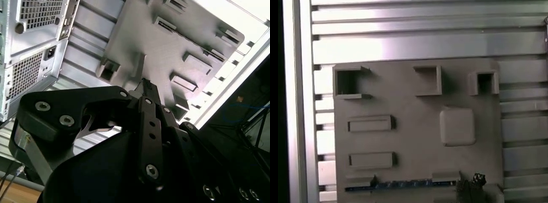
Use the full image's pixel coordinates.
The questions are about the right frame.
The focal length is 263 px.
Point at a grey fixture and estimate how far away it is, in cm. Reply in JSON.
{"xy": [408, 145], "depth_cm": 34.1}
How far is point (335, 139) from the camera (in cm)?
33.6
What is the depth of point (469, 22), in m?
0.360
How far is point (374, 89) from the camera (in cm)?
34.1
